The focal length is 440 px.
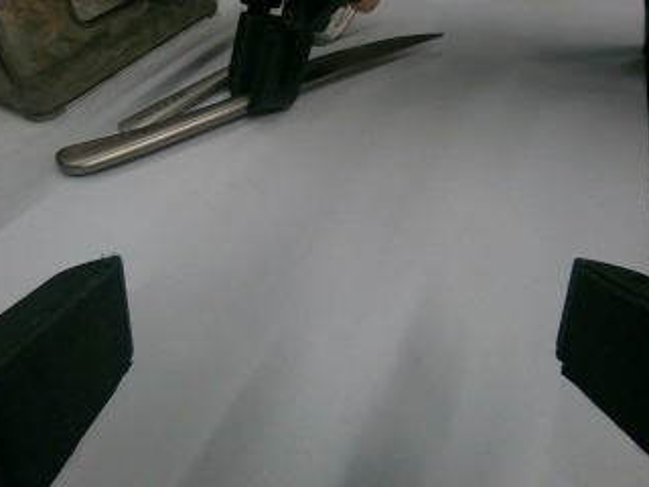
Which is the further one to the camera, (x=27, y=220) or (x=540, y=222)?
(x=540, y=222)

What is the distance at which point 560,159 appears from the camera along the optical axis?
0.229 meters

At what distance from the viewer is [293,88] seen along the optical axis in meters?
0.216

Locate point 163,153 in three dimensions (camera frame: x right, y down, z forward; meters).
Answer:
(-0.073, -0.041, 0.196)

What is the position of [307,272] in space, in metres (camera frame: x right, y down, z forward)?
(-0.007, 0.011, 0.166)

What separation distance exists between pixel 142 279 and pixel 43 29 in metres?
0.119

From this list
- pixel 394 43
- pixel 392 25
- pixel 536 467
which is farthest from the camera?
pixel 392 25

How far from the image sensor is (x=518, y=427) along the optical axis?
139 millimetres

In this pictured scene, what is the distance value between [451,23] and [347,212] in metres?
0.204

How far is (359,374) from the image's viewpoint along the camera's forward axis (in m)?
0.143

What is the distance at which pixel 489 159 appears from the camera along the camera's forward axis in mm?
222

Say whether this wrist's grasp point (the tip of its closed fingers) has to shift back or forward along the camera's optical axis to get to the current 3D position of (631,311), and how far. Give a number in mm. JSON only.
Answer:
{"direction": "back", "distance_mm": 46}

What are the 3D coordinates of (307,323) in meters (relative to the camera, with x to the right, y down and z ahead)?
(-0.006, 0.028, 0.152)

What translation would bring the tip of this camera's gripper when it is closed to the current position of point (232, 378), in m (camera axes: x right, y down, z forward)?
(-0.033, 0.035, 0.023)

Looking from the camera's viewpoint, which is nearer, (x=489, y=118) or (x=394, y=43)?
(x=489, y=118)

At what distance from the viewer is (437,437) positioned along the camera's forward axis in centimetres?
13.4

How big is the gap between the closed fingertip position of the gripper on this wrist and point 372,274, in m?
0.057

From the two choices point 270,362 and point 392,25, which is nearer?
point 270,362

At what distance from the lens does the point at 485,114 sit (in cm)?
24.6

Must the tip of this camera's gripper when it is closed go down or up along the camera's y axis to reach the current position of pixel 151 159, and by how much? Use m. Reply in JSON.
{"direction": "up", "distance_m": 0.045}

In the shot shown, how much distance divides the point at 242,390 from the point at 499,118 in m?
0.199

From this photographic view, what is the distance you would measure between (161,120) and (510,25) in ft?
0.848

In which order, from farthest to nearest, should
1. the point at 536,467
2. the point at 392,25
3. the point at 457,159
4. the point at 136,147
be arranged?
the point at 392,25, the point at 457,159, the point at 136,147, the point at 536,467

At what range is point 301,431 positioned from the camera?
13.0 centimetres

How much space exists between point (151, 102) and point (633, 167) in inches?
9.79

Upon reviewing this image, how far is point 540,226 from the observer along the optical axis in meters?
0.196
